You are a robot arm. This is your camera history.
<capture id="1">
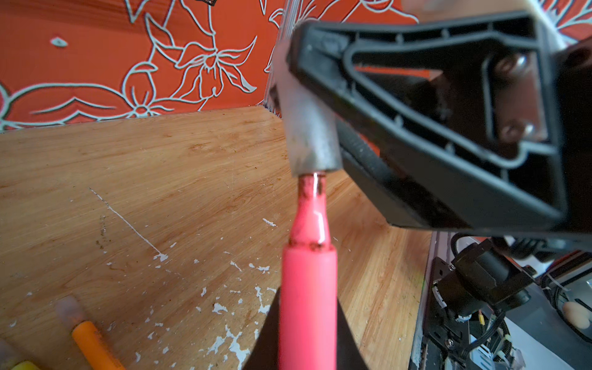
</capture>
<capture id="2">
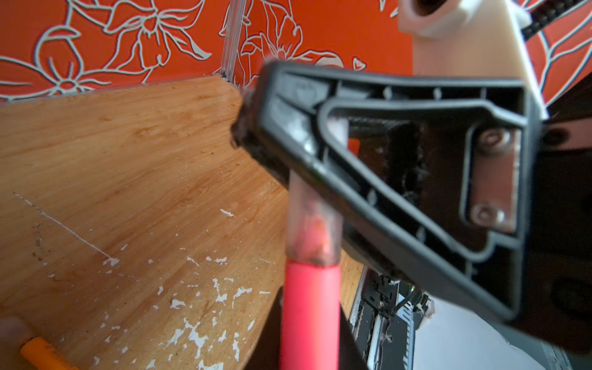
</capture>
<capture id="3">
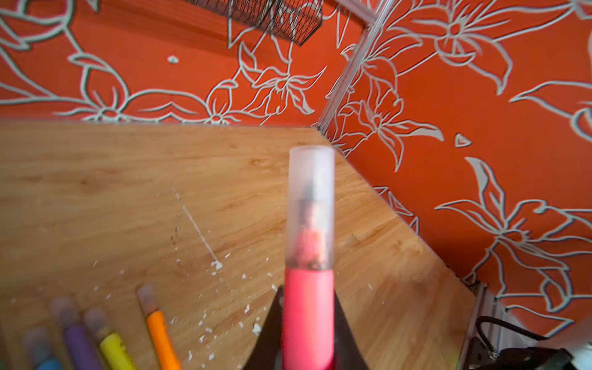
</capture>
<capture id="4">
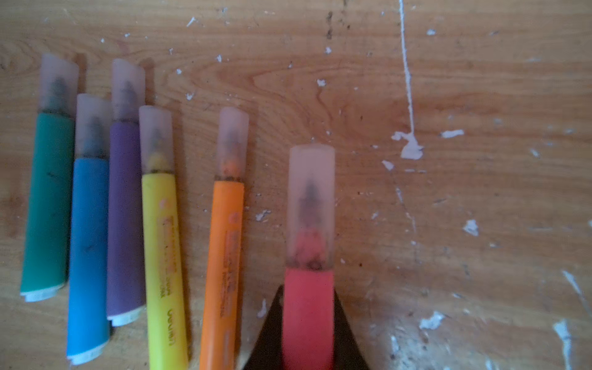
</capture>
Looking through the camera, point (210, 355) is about 94 mm away.
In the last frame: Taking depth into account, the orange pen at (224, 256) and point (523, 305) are 136 mm apart.
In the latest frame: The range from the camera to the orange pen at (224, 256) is 100 mm.
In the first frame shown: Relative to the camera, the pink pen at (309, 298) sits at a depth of 50 mm.
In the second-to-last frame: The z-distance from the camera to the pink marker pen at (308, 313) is 58 mm.
